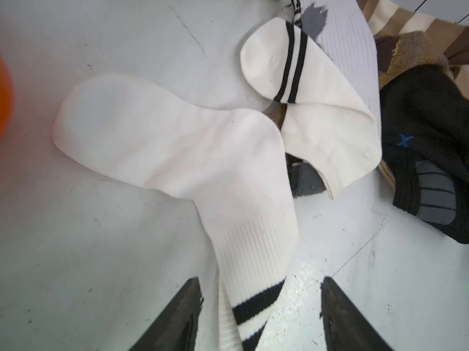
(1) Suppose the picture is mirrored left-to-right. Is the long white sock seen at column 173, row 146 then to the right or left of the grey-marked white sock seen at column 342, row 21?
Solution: right
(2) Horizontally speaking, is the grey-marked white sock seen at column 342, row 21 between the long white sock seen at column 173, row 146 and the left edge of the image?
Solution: no
